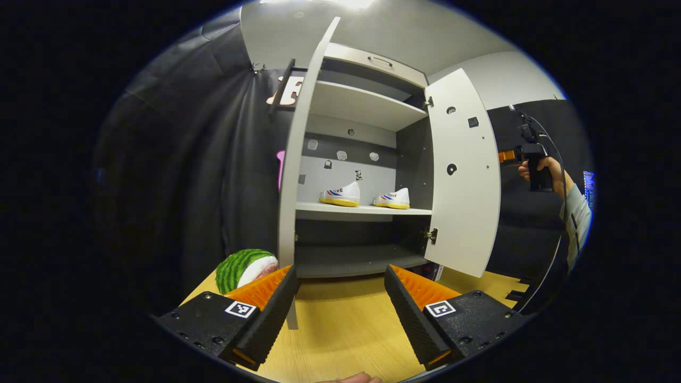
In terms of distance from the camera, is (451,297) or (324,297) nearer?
(451,297)

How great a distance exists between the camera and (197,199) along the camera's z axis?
20.83 inches

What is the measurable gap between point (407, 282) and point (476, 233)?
39.2 centimetres

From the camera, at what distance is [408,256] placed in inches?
20.26

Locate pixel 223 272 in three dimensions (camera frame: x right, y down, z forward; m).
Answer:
(-0.323, 0.250, 0.337)

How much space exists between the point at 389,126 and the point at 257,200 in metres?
0.762

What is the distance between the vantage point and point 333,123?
694mm

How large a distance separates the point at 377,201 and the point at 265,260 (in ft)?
1.514

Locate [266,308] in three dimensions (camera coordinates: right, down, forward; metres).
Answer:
(-0.043, 0.077, 0.070)

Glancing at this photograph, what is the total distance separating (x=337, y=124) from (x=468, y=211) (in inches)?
25.17

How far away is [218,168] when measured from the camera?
0.665 m

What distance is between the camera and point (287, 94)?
0.775 metres

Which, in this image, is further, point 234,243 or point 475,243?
point 234,243

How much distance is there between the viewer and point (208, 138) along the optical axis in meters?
0.549

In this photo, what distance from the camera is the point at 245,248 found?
29.00 inches

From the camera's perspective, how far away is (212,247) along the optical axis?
600 mm

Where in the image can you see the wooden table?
(346,330)

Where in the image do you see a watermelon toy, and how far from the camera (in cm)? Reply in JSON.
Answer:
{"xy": [242, 268], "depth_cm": 37.0}

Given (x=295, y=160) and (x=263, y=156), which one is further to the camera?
(x=263, y=156)
